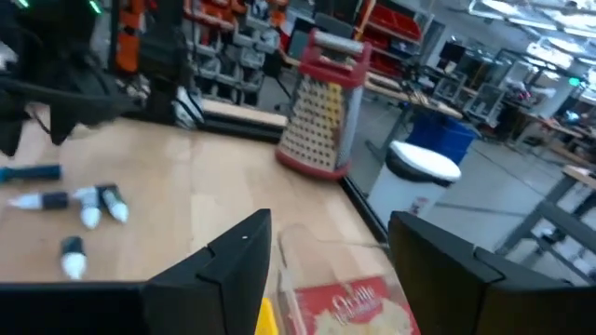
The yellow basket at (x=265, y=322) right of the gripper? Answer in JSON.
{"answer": false}
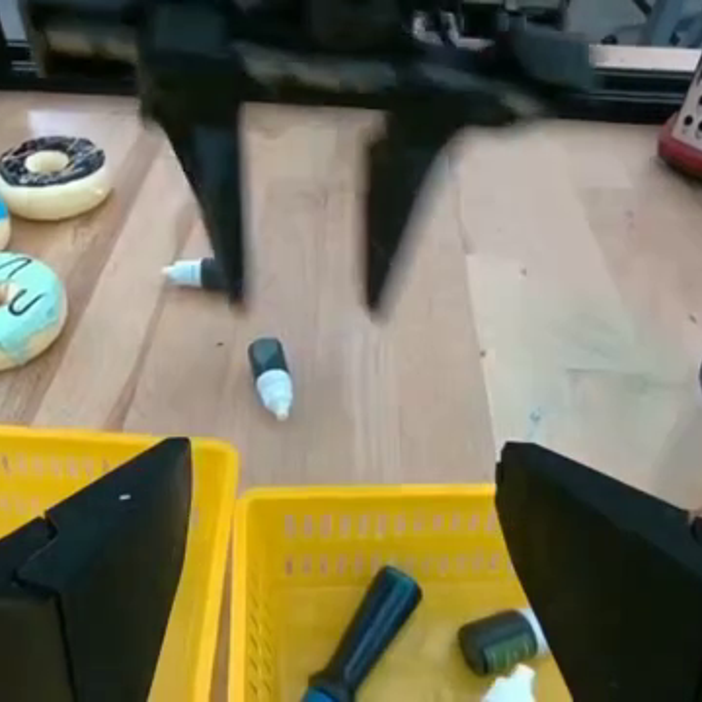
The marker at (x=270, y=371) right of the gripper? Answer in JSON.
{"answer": false}
